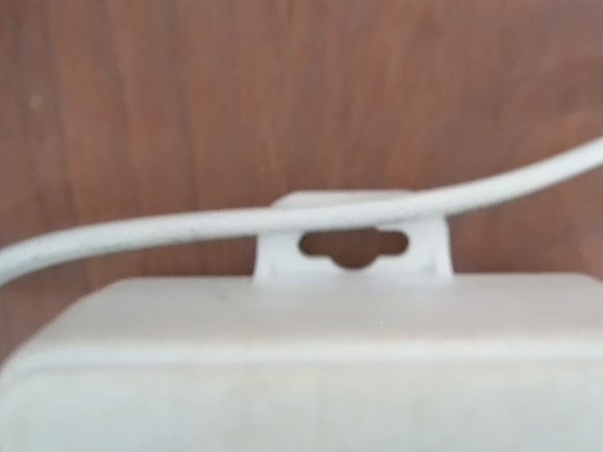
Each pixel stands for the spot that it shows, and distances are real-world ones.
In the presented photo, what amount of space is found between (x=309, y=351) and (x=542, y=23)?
5.3cm

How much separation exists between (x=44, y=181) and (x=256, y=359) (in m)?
0.045

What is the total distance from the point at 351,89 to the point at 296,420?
0.043m

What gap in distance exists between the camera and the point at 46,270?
0.291ft

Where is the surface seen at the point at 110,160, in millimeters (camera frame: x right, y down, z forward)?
(-27, -9, 84)

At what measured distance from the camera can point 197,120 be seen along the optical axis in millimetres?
82

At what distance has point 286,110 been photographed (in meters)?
0.081

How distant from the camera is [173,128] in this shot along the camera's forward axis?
3.25 inches

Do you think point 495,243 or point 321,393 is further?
point 495,243

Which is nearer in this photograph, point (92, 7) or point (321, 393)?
point (321, 393)

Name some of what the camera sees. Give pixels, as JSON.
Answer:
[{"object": "power strip", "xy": [355, 414]}]

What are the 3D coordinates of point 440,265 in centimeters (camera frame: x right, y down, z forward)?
(1.9, 0.5, 7.6)

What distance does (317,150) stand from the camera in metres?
0.081

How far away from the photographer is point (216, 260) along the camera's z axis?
0.284 ft

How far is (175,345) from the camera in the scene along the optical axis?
63mm

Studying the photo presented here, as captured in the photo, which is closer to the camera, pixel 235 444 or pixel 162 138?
pixel 235 444

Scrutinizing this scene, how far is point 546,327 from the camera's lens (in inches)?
2.42

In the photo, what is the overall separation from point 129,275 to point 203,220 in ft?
0.053
